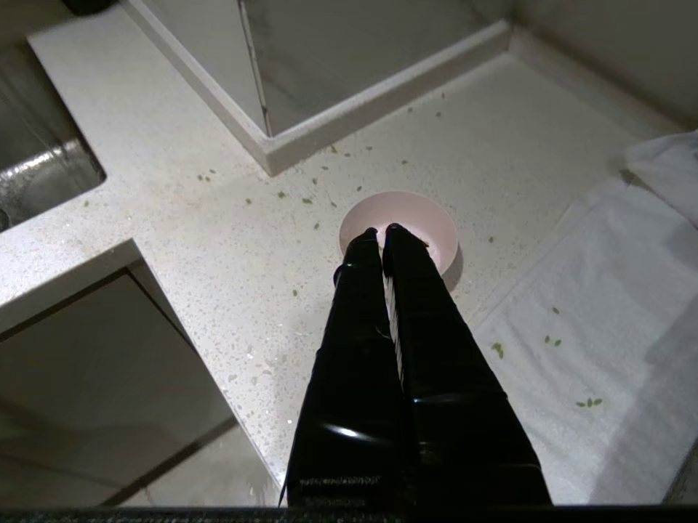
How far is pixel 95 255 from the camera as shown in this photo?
52.1cm

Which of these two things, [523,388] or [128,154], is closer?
[523,388]

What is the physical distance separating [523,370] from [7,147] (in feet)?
3.057

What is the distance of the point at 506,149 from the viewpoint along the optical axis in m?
0.591

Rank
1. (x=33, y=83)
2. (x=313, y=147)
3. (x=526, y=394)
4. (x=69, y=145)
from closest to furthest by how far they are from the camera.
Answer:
(x=526, y=394) → (x=313, y=147) → (x=33, y=83) → (x=69, y=145)

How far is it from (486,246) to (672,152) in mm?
230

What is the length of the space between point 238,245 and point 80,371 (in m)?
0.341

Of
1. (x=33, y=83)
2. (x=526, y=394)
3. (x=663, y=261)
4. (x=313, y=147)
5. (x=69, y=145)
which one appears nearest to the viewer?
(x=526, y=394)

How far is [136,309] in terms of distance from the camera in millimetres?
644

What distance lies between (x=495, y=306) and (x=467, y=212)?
122 millimetres

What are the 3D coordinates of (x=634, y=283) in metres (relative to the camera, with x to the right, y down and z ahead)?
(0.292, 0.023, 0.479)

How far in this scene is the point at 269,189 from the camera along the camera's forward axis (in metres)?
0.564

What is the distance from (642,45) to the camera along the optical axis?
0.557 m

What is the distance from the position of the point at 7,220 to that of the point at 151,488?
70.7cm

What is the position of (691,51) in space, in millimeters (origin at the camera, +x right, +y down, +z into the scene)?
(378, -233, 519)

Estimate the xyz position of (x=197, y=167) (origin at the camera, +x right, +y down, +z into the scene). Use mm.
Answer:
(-190, -117, 585)

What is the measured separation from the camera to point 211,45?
0.541 metres

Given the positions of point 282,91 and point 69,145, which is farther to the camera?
point 69,145

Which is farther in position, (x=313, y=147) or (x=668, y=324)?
(x=313, y=147)

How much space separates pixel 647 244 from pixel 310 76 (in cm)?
40.7

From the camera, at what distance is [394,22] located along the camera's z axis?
544 mm

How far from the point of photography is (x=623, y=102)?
597mm

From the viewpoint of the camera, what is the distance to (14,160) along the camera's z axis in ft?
2.844
